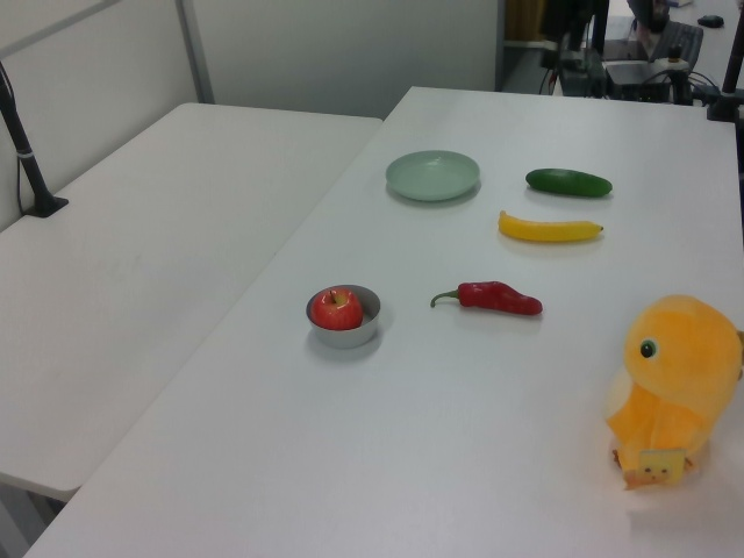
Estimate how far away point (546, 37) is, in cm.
88.2
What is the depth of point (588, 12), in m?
0.928
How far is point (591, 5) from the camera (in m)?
0.913
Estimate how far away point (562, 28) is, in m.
0.864
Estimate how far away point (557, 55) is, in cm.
89.5
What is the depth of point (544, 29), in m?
0.865
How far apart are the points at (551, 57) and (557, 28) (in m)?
0.045
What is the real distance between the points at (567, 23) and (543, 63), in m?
0.055
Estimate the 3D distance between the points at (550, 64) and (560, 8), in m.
0.074
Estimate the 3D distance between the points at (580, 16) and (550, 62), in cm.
10.7
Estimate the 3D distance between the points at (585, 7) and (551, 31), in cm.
10.5
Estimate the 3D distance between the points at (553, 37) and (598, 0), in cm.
13.8
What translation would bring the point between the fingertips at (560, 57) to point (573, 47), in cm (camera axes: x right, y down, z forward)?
2.5, -2.3, 2.8
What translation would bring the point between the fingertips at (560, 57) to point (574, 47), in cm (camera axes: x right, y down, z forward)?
2.6, -2.3, 2.7
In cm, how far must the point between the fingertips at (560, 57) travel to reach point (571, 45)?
4.4
